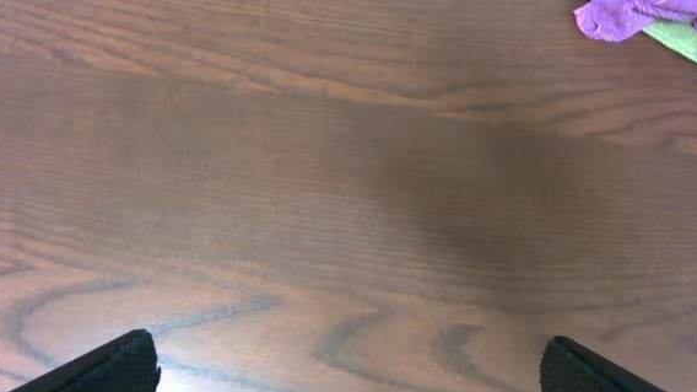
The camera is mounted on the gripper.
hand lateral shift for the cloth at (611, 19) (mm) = right by 254
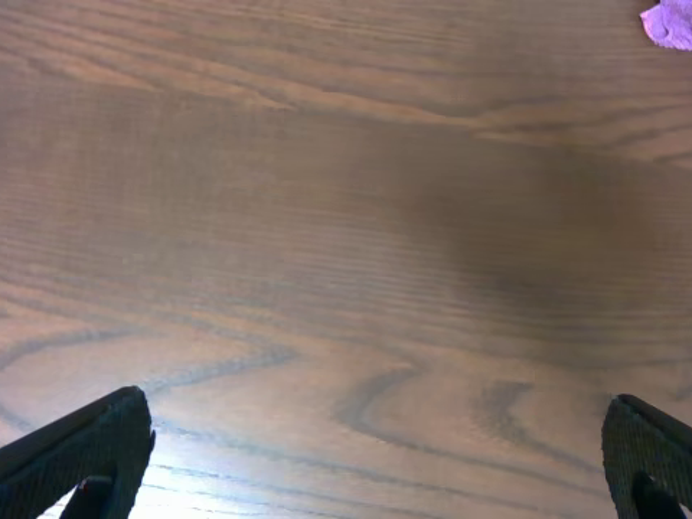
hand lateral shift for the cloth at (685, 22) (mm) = right by 254
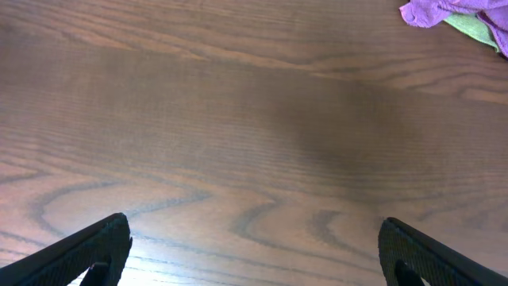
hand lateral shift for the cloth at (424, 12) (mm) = right by 254
